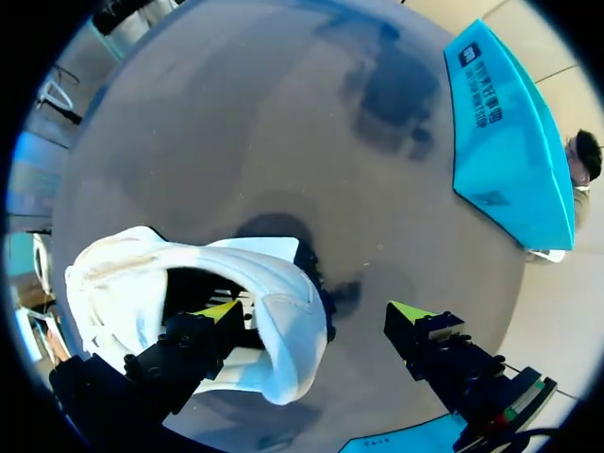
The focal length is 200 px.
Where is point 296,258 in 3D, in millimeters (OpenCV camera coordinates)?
(-16, 23, 173)

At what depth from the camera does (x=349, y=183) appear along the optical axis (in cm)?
18.2

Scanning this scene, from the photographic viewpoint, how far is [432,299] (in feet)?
0.650

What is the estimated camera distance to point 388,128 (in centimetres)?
19.0

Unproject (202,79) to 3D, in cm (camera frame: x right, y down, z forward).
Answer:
(-13.5, -18.2, 15.5)

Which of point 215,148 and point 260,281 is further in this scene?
point 215,148

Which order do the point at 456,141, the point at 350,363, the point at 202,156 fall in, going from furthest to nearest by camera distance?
the point at 456,141, the point at 350,363, the point at 202,156

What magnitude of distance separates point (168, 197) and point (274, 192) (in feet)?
0.357

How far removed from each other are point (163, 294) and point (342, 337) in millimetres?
166

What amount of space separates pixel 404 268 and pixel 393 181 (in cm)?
9.1

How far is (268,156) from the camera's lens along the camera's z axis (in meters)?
0.170

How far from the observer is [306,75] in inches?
6.92

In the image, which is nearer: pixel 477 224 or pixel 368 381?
pixel 368 381

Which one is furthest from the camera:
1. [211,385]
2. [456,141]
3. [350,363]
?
[456,141]

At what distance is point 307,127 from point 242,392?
0.977ft

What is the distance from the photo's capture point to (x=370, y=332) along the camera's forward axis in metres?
0.185

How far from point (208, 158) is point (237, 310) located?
14.3 cm

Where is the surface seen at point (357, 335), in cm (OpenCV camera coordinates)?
(4.3, 10.7, 18.3)

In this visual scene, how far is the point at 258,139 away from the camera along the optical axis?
0.553 feet

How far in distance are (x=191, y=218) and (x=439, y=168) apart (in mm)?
278

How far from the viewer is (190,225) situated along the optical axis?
0.158 m

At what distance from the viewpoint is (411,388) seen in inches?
7.80

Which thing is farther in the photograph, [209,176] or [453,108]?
[453,108]
